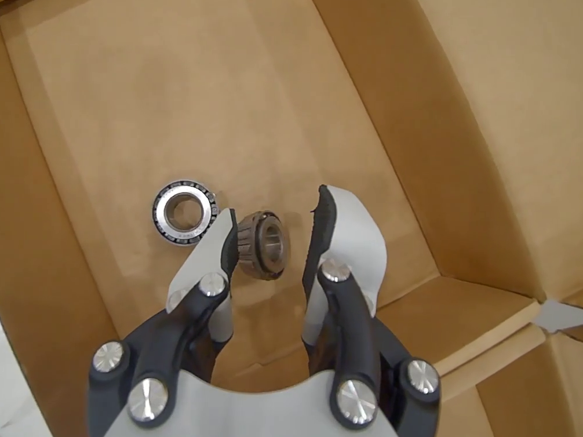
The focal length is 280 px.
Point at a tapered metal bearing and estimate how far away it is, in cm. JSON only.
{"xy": [261, 246], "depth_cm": 12.7}
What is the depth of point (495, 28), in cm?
10.7
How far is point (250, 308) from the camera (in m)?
0.17
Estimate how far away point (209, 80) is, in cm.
17.2
